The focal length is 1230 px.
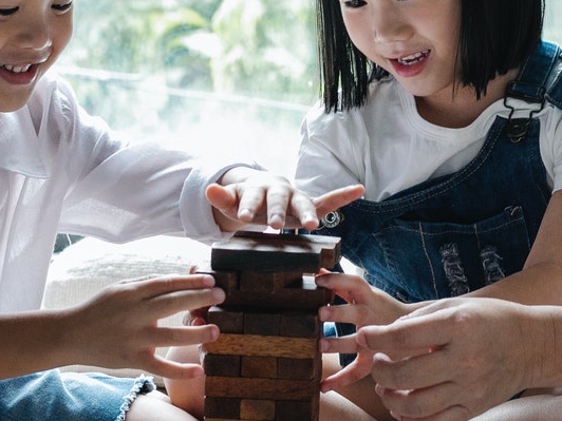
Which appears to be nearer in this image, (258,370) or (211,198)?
(258,370)

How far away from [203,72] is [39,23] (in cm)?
132

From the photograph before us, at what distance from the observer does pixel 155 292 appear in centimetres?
103

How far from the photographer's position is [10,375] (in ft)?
3.66

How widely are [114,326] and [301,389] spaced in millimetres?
172

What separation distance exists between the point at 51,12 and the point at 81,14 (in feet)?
4.15

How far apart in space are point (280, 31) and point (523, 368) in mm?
1643

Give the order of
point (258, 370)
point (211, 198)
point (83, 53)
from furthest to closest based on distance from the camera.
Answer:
1. point (83, 53)
2. point (211, 198)
3. point (258, 370)

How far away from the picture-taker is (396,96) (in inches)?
61.1

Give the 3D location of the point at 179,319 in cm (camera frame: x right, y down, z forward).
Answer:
(-13, 14, 162)

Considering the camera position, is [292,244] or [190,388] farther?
[190,388]

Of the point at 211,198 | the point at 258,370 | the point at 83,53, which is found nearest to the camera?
the point at 258,370

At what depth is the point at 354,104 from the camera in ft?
5.12

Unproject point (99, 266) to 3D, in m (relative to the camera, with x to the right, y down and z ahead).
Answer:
(-0.27, 0.08, 1.90)

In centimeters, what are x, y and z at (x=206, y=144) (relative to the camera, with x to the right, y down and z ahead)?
(-15, -14, 260)

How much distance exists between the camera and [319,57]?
1.58 metres

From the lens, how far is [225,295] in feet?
3.24

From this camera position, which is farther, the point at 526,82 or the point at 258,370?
the point at 526,82

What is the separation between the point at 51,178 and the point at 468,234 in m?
0.50

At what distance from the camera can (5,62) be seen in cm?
129

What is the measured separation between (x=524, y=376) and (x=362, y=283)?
177 millimetres

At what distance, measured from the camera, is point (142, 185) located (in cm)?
147

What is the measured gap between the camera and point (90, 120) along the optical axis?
1.51m
